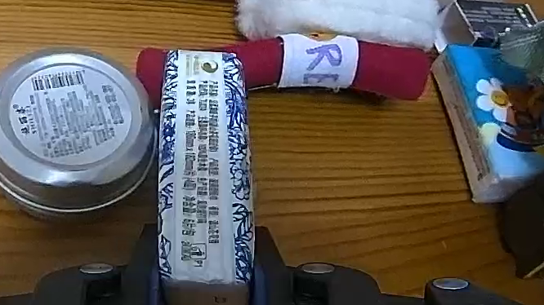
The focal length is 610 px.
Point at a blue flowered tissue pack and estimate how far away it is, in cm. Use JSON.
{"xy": [495, 125], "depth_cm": 21.1}
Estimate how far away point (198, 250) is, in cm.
12.0
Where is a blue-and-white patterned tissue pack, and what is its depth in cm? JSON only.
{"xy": [205, 165], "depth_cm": 13.2}
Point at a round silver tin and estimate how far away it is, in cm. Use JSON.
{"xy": [66, 133], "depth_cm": 16.4}
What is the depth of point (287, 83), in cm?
18.9
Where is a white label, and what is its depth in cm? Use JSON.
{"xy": [291, 68], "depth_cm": 18.6}
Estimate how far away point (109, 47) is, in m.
0.214
